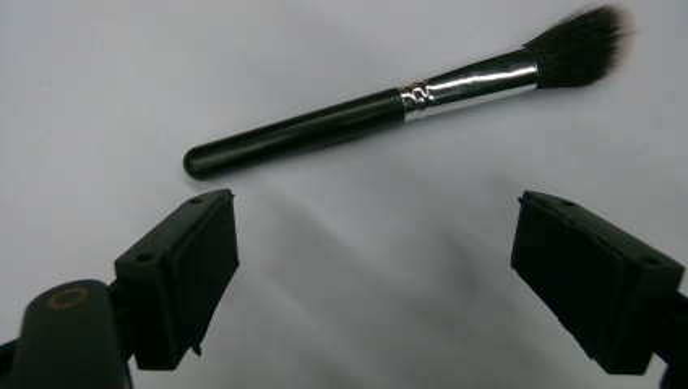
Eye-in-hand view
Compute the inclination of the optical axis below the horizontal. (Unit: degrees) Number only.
79
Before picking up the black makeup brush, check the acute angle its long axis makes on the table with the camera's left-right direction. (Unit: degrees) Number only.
20
